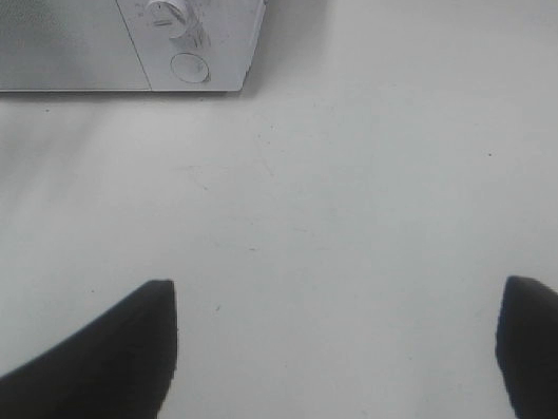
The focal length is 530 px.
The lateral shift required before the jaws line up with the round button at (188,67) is 134 mm to the left.
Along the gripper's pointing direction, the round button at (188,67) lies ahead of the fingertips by 415 mm.
